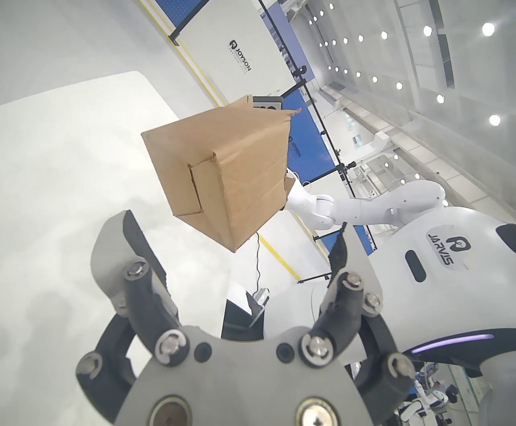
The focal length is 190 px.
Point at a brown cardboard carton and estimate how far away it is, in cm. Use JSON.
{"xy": [219, 163], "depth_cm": 9.8}
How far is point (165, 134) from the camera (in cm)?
12.6
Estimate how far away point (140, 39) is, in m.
1.772
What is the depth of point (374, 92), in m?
5.658
